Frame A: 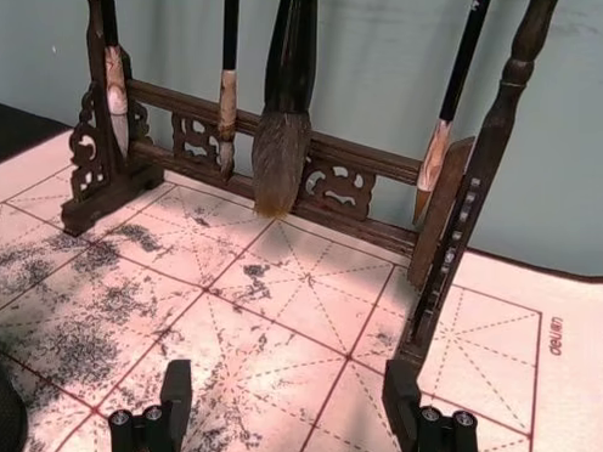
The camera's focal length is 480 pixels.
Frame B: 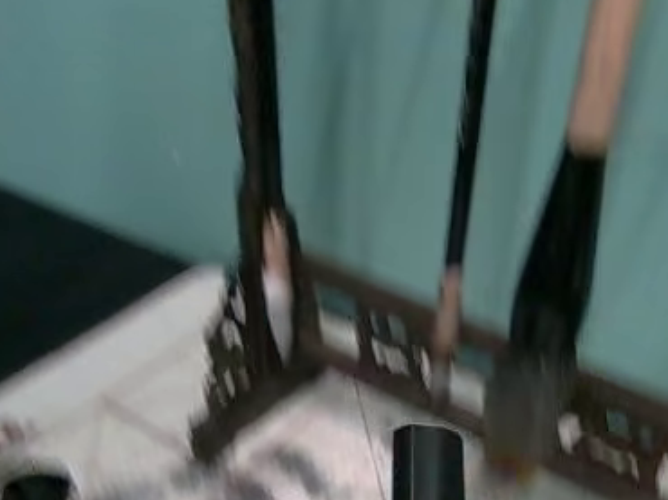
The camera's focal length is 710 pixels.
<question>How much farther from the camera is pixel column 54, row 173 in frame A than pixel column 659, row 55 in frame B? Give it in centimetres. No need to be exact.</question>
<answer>11</answer>
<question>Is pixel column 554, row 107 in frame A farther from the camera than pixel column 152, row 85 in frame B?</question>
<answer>No</answer>
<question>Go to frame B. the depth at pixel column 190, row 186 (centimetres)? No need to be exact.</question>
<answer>51</answer>
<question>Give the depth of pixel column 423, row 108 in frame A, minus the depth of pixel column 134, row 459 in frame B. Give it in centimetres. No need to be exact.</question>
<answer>5</answer>
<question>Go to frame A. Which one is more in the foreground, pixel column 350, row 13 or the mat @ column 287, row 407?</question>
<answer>mat @ column 287, row 407</answer>
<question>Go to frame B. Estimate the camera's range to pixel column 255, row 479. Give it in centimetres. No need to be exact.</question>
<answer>29</answer>
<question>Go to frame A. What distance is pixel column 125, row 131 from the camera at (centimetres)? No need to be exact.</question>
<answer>31</answer>
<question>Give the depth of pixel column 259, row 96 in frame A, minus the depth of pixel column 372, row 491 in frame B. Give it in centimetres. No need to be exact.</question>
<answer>11</answer>
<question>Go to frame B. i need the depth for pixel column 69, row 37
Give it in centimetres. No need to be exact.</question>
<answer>51</answer>
